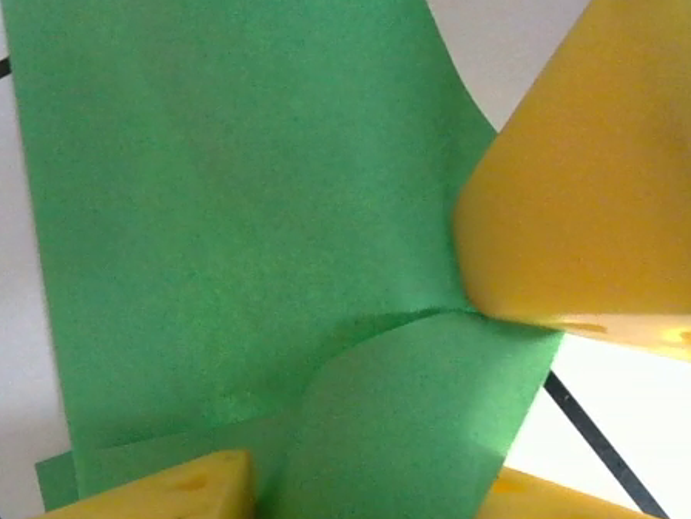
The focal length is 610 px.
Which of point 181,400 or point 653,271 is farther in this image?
point 181,400

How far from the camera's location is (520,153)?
0.064m

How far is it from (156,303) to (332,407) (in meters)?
0.047

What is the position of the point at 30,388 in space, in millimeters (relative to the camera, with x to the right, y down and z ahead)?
(-58, 24, 110)

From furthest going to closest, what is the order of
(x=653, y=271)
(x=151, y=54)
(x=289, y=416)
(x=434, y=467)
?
(x=151, y=54) → (x=289, y=416) → (x=434, y=467) → (x=653, y=271)

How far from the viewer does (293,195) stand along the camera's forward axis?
11.8 centimetres

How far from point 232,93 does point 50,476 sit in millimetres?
80

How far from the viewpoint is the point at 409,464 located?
7.5 centimetres

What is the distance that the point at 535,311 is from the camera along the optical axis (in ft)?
0.208

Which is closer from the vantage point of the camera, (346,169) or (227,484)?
(227,484)

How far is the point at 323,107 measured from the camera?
0.404ft

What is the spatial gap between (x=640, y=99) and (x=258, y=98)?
0.088m

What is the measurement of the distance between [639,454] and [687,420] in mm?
14

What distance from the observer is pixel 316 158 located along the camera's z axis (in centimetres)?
12.0

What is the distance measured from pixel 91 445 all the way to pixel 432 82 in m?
0.100

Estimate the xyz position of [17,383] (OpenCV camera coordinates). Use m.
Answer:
(-0.060, 0.023, 0.110)

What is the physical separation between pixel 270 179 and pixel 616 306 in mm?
80

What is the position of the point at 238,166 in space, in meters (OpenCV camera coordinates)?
(-0.021, -0.018, 0.121)

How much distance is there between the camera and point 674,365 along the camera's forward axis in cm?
13.3

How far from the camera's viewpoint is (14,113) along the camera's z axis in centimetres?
12.5

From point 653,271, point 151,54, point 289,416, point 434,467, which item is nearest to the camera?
point 653,271

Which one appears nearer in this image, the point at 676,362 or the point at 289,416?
the point at 289,416

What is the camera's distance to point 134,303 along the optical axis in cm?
11.4
